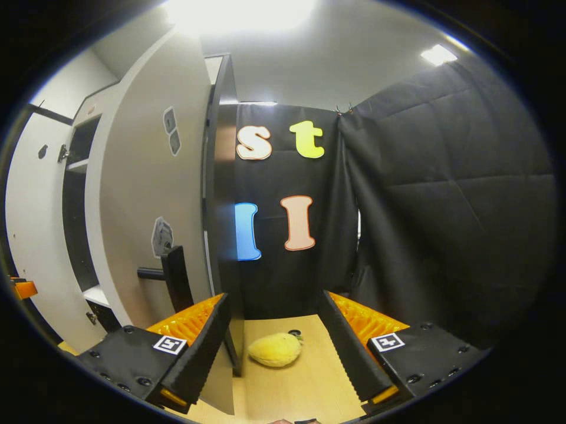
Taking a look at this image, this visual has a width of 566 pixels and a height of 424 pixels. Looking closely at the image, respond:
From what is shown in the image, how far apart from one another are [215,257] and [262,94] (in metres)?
1.151

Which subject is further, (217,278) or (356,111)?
(356,111)

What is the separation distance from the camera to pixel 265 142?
2.982 feet

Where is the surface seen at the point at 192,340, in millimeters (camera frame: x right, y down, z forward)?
(-47, 77, 68)

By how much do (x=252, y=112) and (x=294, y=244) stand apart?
2.789ft

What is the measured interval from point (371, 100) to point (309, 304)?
1.315m

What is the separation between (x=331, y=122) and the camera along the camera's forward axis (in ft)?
3.393

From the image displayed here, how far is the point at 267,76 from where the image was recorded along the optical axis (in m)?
0.896

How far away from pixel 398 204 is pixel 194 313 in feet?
2.536

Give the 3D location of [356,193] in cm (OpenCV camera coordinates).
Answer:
(39.0, -11.3, 94.3)

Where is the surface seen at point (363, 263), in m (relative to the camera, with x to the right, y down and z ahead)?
(0.426, 0.303, 0.892)

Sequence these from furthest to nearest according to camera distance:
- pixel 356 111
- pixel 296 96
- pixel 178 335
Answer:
pixel 296 96 → pixel 356 111 → pixel 178 335

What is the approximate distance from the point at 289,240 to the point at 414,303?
677 millimetres

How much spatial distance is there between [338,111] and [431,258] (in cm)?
112.6

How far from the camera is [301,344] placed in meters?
0.576

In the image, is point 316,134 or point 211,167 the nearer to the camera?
point 211,167

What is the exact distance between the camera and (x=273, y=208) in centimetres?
90.0

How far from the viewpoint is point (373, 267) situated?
2.697 ft

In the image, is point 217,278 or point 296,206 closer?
point 217,278

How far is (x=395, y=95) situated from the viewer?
59.8 cm

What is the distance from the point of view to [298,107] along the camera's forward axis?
0.998 m

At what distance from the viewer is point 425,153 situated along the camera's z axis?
0.502 metres

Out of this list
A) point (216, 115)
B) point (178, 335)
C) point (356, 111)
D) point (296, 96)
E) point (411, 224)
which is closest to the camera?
point (178, 335)
